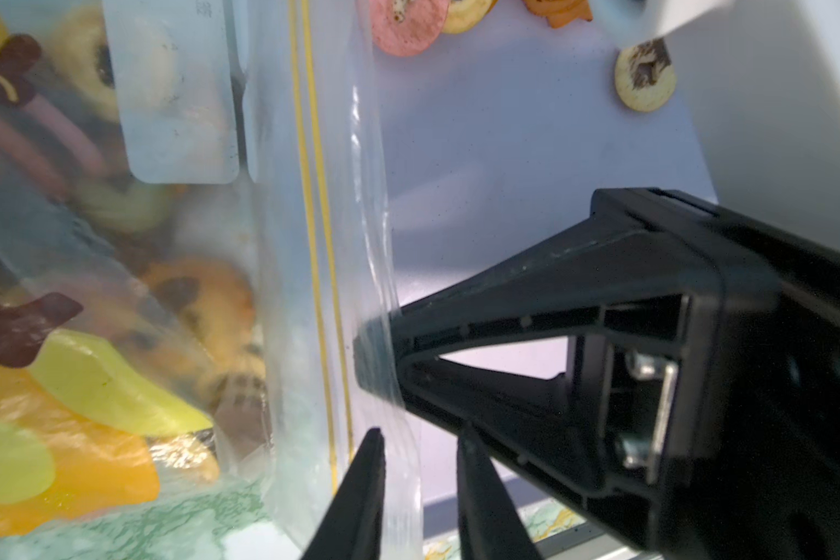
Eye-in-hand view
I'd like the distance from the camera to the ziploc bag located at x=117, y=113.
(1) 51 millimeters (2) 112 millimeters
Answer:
(2)
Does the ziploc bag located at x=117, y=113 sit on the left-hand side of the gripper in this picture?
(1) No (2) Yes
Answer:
(2)
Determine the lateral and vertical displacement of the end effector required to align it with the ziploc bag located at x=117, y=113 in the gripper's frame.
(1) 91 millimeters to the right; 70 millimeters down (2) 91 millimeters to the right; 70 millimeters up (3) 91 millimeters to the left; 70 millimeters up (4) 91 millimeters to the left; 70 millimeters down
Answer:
(3)
